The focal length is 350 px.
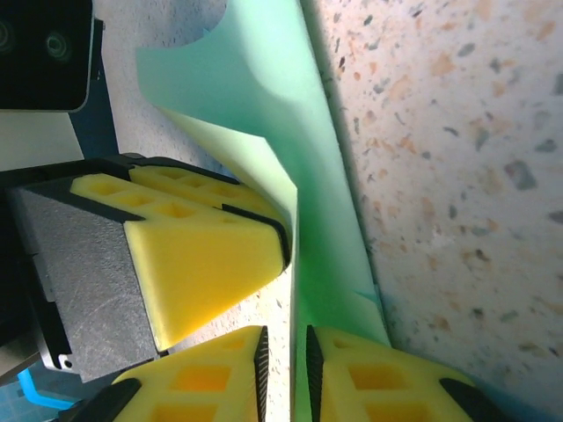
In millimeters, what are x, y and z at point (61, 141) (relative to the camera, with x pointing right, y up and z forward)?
(-90, 30, 138)

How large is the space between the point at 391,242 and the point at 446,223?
0.049 feet

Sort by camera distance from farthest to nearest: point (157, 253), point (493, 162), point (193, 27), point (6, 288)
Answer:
point (193, 27)
point (6, 288)
point (157, 253)
point (493, 162)

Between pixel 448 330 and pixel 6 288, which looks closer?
pixel 448 330

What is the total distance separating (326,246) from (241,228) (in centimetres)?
2.3

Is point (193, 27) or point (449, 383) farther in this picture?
point (193, 27)

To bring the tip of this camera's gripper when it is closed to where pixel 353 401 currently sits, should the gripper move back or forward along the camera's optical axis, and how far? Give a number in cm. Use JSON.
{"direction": "back", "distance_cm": 3.7}

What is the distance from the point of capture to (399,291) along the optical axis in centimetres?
7.5

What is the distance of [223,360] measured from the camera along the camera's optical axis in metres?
0.070

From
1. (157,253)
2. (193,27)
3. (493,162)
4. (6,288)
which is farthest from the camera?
(193,27)

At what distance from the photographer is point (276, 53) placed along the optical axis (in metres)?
0.093

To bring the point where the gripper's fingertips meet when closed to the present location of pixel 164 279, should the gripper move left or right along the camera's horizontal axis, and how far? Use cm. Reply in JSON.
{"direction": "left", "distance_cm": 3.0}

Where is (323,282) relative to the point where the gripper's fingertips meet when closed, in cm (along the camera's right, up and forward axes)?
(1.0, 1.5, 0.4)

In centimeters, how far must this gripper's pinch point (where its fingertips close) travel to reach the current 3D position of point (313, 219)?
3.4

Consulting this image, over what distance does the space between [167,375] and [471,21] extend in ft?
0.258

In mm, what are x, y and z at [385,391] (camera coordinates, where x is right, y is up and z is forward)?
(18, -30, 58)

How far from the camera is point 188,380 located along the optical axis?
0.229 feet

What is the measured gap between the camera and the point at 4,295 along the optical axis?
4.03 inches

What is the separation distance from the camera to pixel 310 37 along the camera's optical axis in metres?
0.085

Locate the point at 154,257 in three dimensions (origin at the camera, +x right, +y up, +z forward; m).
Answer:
(-0.031, -0.010, 0.082)

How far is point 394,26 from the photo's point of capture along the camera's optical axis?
0.063m

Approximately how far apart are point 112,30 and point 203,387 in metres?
0.434

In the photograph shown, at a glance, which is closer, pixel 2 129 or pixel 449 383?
pixel 449 383

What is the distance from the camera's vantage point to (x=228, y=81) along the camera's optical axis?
0.122 metres

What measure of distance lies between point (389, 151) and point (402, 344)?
0.043 m

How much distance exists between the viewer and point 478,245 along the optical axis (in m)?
0.057

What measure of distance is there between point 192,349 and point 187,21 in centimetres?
14.8
